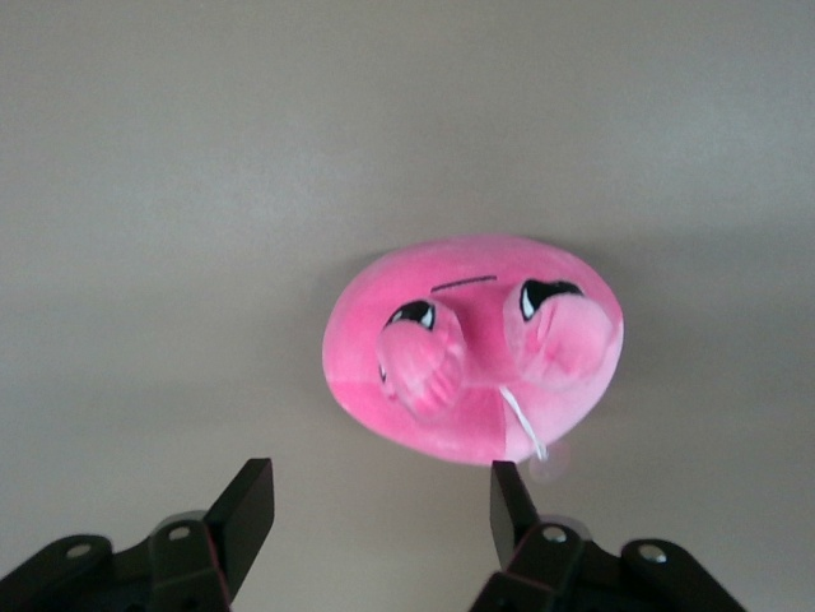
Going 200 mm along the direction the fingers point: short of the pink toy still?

No

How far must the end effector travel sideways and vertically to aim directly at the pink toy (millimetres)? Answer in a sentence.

The end effector points straight at the pink toy after shifting 40 mm to the right and 38 mm up.

